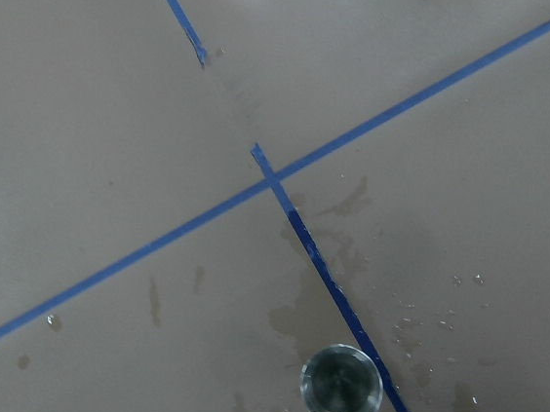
What's the depth to point (374, 385)?
Answer:
It's 27.3 centimeters away.
What's the depth to point (32, 329)?
Answer:
It's 42.9 centimeters away.
What's the depth to point (168, 166)?
Answer:
It's 45.2 centimeters away.
What's the depth to point (150, 79)?
Answer:
It's 48.2 centimeters away.
